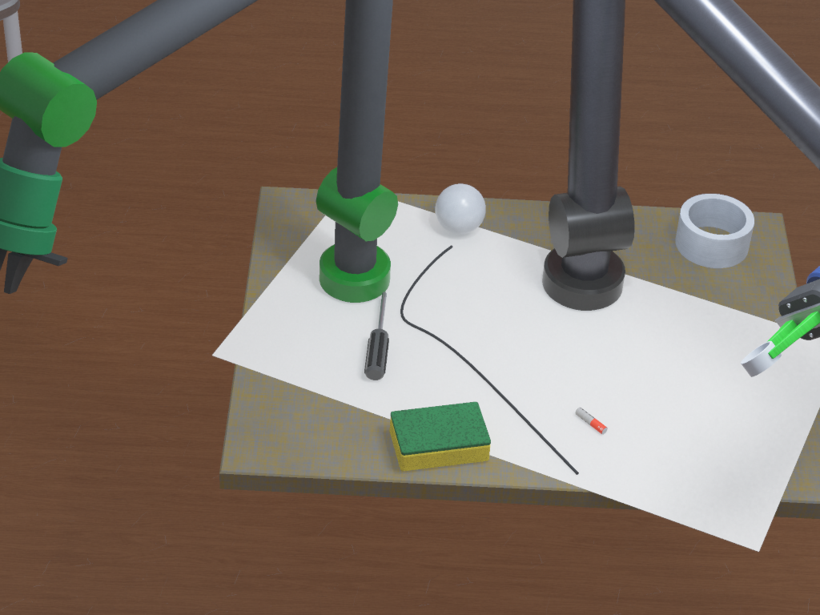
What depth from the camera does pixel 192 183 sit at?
3.71m

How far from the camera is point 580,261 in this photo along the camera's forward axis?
2308 mm

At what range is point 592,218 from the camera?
2261 mm

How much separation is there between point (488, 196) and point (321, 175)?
1.120ft

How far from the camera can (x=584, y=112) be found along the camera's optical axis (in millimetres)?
2203

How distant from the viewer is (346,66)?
2.13 m

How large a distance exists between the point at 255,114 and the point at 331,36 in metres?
0.34

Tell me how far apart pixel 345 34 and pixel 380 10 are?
2.31 inches

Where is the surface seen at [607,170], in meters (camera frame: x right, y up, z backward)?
(0.240, 0.166, -2.239)

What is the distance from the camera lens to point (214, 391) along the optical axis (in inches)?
128.39

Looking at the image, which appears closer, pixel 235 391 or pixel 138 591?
pixel 235 391

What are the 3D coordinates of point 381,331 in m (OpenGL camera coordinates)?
(-0.035, -0.030, -2.255)

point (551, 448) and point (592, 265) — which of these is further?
point (592, 265)

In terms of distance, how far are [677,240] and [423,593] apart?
815 millimetres

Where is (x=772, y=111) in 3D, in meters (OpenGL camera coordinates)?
(0.389, 0.210, -1.976)

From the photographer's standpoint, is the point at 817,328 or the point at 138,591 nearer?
the point at 817,328

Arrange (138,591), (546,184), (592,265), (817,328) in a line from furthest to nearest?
(546,184) > (138,591) > (592,265) > (817,328)

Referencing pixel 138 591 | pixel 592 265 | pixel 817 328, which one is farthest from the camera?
pixel 138 591

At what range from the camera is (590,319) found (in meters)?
2.32

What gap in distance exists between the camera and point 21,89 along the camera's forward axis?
1.79 meters

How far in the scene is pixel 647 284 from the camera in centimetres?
238.0

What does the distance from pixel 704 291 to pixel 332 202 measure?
501 mm

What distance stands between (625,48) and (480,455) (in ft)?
7.20
